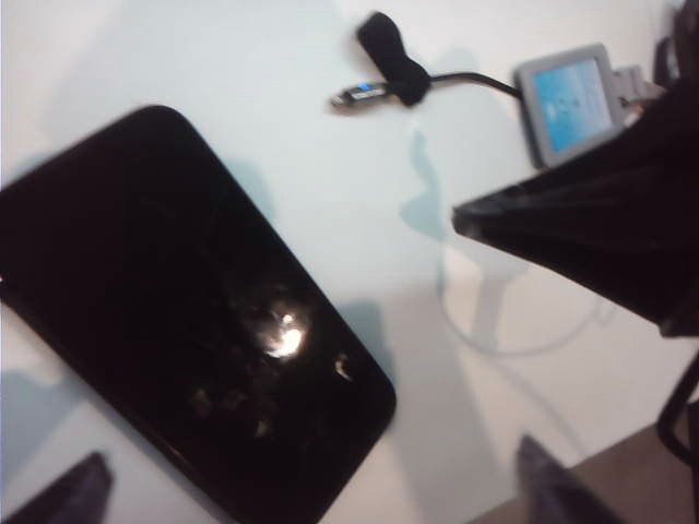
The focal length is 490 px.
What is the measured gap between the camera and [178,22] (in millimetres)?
183

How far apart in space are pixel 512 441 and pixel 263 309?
18.4 centimetres

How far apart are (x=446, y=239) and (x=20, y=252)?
18.7 centimetres

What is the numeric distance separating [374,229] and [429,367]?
0.253 ft

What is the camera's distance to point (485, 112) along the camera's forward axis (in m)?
0.284

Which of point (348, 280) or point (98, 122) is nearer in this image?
point (98, 122)

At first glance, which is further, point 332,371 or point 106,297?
point 332,371

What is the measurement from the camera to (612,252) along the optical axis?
0.173m

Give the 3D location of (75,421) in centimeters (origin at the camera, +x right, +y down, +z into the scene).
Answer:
(-9.0, 5.0, 15.8)

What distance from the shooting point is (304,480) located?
0.641ft

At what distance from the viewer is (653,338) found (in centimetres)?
39.6

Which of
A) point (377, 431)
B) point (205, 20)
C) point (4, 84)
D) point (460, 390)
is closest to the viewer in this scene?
point (4, 84)

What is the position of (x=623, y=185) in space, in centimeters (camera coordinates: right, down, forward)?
(8.6, -2.6, 16.3)

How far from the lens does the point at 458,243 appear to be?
0.267m

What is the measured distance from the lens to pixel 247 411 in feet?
0.596

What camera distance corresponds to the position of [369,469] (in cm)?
22.8

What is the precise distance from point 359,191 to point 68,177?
0.118 meters

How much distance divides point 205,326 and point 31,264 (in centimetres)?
5.5

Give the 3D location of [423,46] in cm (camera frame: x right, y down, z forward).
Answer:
(3.3, -11.2, 25.6)

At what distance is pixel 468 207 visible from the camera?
18.4 cm

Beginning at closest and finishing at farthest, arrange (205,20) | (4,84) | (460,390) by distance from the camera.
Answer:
(4,84), (205,20), (460,390)

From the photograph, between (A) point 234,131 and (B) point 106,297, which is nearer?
(B) point 106,297
